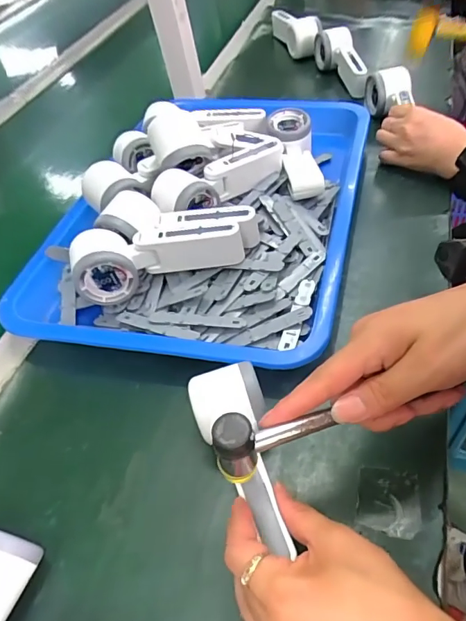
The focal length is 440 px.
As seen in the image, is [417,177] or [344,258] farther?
[417,177]

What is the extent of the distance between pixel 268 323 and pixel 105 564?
0.779 feet

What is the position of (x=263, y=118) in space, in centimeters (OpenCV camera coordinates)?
(5.1, -24.7, 62.8)

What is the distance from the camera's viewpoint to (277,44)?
0.976m

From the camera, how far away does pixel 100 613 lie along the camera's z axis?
285 millimetres

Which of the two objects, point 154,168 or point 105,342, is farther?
point 154,168

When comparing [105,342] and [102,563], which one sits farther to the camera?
[105,342]

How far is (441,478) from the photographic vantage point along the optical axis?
30.9 cm

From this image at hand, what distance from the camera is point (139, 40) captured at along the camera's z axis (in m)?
1.123

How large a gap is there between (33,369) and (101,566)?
216 mm

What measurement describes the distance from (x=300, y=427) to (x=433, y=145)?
17.18 inches

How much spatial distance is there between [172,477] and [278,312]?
178mm

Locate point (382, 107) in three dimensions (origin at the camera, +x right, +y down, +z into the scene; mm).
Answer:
(235, -300, 688)

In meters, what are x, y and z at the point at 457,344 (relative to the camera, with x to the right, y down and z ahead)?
(0.134, 0.021, 0.241)

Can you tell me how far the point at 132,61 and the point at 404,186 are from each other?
0.771 metres

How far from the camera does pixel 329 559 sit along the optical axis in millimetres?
229

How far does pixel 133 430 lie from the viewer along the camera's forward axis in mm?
398

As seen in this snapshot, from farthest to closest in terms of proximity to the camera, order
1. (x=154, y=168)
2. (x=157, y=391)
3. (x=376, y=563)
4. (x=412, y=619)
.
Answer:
(x=154, y=168) → (x=157, y=391) → (x=376, y=563) → (x=412, y=619)

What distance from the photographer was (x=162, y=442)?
384 millimetres

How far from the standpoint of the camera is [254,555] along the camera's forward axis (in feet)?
0.760

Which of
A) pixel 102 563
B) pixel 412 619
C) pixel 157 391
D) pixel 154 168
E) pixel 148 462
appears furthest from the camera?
pixel 154 168

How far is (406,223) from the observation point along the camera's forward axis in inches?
20.26

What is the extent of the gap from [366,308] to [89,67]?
91.0 centimetres
